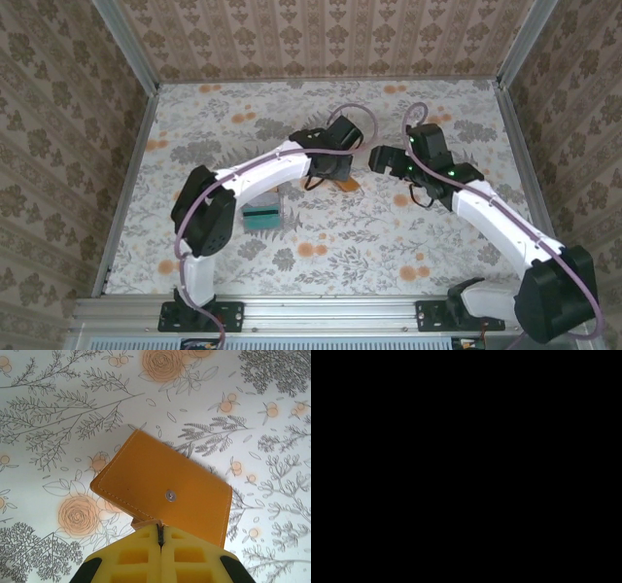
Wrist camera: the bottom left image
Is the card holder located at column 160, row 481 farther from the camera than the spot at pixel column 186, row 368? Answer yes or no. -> No
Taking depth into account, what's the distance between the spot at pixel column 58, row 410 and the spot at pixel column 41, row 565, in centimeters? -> The distance is about 15.0 centimeters.
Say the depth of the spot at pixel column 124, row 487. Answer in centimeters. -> 13.3 centimeters or so.
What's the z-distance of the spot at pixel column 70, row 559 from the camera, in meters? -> I'd estimate 0.182 meters.
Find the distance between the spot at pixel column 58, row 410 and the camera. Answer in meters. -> Maybe 0.182 meters.
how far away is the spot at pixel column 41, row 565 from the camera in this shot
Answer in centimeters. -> 18.1 centimeters from the camera.
